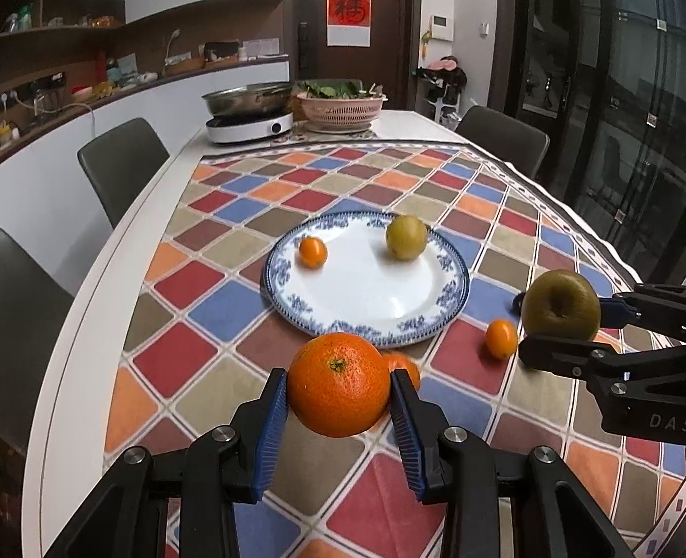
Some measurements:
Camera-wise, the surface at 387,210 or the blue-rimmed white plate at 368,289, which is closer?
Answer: The blue-rimmed white plate at 368,289 is nearer the lens.
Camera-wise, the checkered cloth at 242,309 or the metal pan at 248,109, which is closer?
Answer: The checkered cloth is nearer the lens.
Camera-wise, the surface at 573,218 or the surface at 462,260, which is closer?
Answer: The surface at 462,260 is nearer the lens.
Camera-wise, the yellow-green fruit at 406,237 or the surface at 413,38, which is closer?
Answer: The yellow-green fruit at 406,237 is nearer the lens.
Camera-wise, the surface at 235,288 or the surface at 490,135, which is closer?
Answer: The surface at 235,288 is nearer the lens.
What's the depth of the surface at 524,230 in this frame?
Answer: Its depth is about 426 millimetres.
